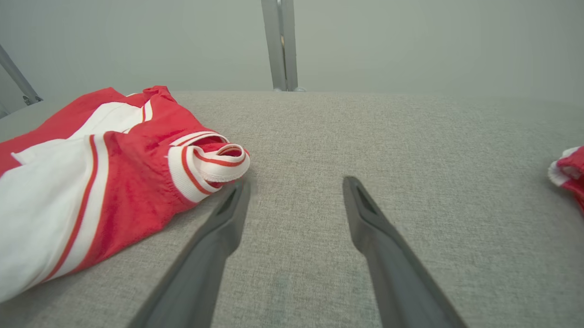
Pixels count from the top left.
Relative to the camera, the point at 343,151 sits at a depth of 236 mm.
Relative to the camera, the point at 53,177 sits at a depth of 156 mm.
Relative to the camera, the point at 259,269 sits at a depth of 153 mm.
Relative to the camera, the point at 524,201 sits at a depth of 181 mm.
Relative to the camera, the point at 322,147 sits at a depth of 244 mm.
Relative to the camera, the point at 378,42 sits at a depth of 578 mm.
